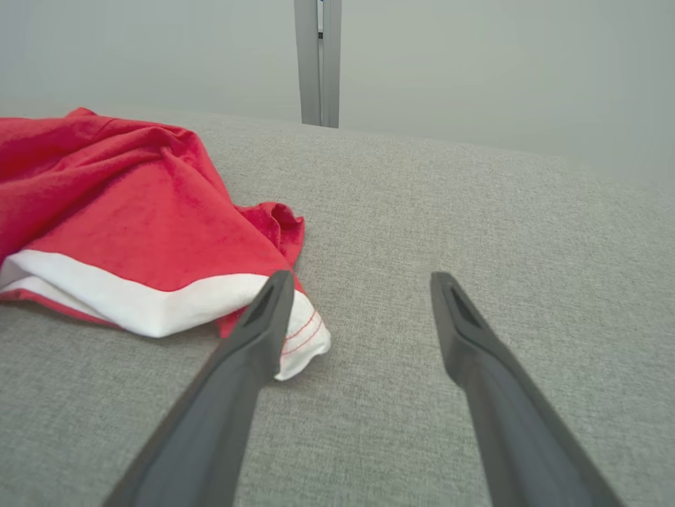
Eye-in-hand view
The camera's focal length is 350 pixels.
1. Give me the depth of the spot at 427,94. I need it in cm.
approx. 61.3 cm
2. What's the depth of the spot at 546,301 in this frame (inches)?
approx. 7.7 in
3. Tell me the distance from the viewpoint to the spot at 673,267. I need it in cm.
approx. 22.2 cm
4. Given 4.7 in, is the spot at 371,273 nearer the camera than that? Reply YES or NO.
NO
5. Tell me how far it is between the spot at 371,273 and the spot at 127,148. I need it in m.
approx. 0.182 m
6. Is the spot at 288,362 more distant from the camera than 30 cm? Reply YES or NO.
NO
